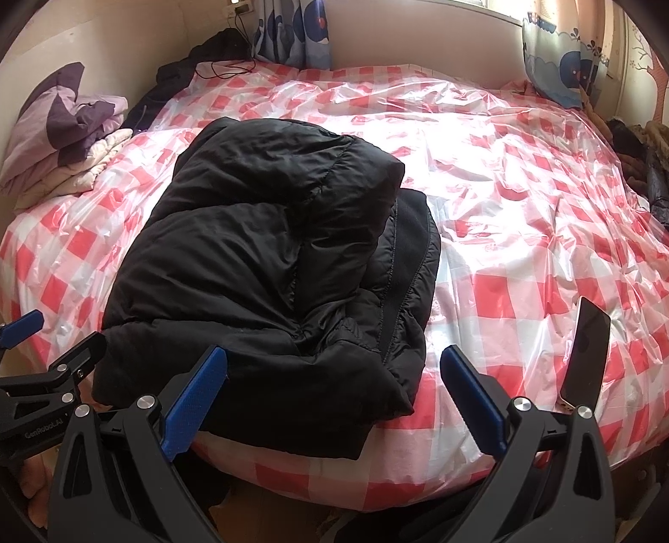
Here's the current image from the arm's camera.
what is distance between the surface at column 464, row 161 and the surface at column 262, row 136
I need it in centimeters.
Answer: That's roughly 43.7 centimeters.
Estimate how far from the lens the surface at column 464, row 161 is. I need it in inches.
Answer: I'd estimate 18.6 inches.
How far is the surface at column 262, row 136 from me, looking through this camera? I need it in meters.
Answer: Its depth is about 0.218 meters.
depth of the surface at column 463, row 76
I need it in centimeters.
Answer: 84.6 centimeters.
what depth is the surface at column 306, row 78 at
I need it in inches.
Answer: About 33.3 inches.
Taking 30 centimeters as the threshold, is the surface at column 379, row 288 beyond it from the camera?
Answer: Nope.
